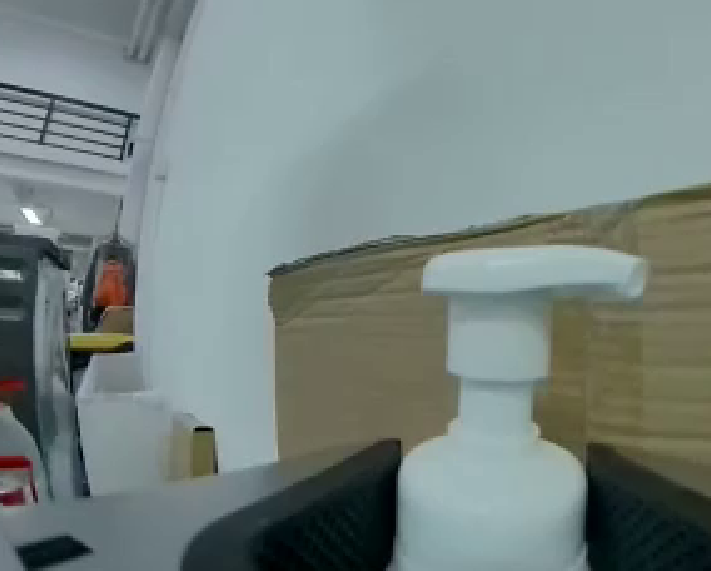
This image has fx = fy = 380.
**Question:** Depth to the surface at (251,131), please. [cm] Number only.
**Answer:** 59.5

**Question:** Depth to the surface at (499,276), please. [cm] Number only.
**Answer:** 6.6

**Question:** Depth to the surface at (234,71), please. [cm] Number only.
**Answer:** 79.7

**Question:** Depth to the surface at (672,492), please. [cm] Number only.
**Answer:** 4.8

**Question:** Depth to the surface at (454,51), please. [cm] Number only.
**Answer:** 23.7

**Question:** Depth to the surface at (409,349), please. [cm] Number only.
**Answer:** 20.9

